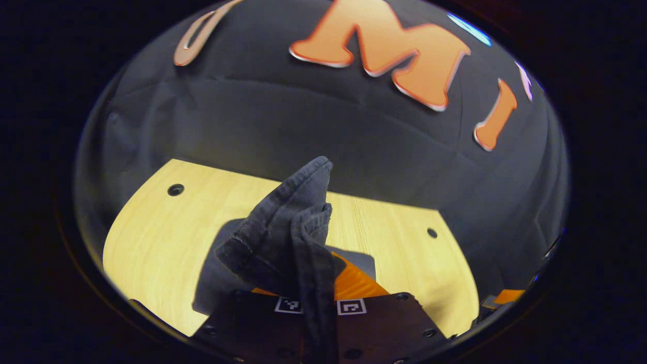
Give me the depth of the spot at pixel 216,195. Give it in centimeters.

Maybe 39.9 cm.

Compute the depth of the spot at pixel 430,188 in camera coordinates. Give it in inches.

About 21.1 in from the camera.

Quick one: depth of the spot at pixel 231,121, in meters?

Close to 0.370 m.

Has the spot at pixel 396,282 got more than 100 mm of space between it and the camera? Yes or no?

Yes

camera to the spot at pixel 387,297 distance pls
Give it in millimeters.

That's 62 mm.

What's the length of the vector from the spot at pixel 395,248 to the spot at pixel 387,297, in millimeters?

About 414 mm, straight-line.

